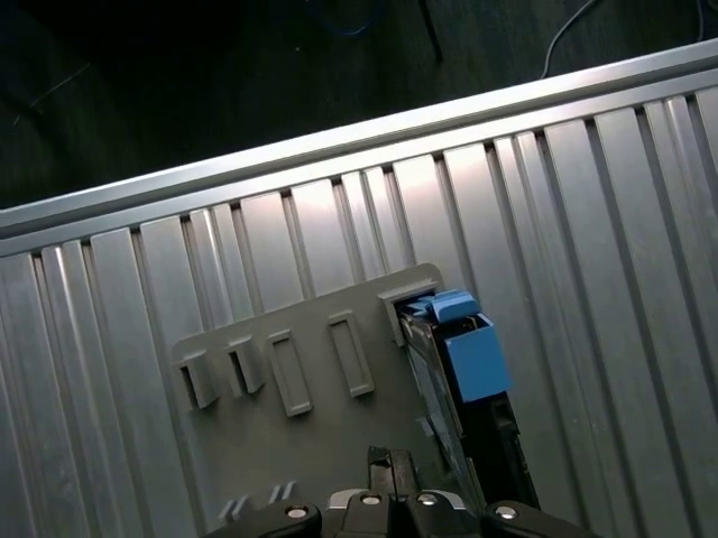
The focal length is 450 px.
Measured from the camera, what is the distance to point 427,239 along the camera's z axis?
0.332m

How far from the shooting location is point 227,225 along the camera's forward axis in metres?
0.333

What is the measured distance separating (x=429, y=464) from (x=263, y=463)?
0.120m

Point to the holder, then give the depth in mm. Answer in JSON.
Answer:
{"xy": [315, 450], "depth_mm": 321}

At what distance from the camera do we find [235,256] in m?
0.332

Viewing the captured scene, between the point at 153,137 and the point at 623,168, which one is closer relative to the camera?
the point at 623,168

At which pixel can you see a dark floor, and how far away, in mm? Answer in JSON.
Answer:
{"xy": [169, 91], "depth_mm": 1195}

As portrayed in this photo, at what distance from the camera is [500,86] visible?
46.98 inches

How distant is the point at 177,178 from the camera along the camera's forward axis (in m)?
0.333

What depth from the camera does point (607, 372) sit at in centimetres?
32.7

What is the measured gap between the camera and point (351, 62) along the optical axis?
1186mm

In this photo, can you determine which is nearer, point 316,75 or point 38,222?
point 38,222

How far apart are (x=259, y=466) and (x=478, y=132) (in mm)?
296

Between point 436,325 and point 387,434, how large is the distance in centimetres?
16.6

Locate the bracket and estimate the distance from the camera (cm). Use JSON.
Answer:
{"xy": [471, 359], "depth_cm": 17.4}

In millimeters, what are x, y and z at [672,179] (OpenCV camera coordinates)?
(236, -71, 330)

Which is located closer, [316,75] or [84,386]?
[84,386]

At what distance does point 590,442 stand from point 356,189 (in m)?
0.256

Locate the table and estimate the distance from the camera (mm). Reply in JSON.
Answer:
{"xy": [583, 224], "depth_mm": 330}

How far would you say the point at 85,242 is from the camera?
0.338 meters

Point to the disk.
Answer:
(432,382)

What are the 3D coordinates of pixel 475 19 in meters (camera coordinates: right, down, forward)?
(0.314, -0.692, 1.193)
